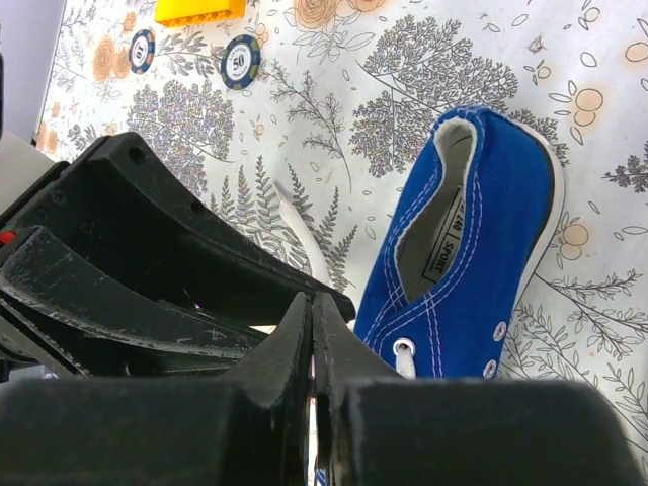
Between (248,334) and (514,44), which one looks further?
(514,44)

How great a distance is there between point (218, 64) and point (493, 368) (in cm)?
29.3

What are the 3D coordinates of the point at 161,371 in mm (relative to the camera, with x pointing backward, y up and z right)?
(-174, -52, -66)

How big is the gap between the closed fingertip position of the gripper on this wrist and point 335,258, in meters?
0.13

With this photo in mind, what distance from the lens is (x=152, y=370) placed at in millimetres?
173

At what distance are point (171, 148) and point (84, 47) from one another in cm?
21.0

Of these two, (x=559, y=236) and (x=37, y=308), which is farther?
(x=559, y=236)

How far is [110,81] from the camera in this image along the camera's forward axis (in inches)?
17.31

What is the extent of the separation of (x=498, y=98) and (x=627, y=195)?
74 millimetres

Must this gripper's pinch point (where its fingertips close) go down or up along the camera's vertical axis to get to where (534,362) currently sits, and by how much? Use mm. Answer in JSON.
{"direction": "down", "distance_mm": 37}

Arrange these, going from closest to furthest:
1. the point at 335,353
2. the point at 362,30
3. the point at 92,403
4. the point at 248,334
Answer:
the point at 92,403 < the point at 335,353 < the point at 248,334 < the point at 362,30

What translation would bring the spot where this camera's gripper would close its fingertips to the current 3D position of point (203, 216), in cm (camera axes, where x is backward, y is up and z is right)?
(-3.4, 3.1, -4.7)

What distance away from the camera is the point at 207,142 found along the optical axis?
0.35m

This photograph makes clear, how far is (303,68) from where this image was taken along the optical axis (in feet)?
0.96

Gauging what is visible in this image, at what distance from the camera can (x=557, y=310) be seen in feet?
0.66

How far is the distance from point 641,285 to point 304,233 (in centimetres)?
18.2

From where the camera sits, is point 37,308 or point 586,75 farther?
point 586,75

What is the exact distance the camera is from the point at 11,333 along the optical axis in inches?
5.72

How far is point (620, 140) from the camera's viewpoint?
0.19 m

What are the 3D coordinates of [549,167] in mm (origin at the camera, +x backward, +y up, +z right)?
(-179, 31, 91)

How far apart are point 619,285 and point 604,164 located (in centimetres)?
5.3

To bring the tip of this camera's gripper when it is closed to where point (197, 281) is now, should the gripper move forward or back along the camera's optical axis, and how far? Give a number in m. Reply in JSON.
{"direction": "forward", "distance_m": 0.042}

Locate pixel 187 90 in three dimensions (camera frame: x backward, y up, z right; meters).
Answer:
(-0.364, 0.127, -0.114)

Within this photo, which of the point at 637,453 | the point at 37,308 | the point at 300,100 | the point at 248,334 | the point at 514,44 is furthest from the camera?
the point at 300,100

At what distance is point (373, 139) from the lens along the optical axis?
0.853ft

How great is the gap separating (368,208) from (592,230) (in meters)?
0.12

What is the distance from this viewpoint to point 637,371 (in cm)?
18.4
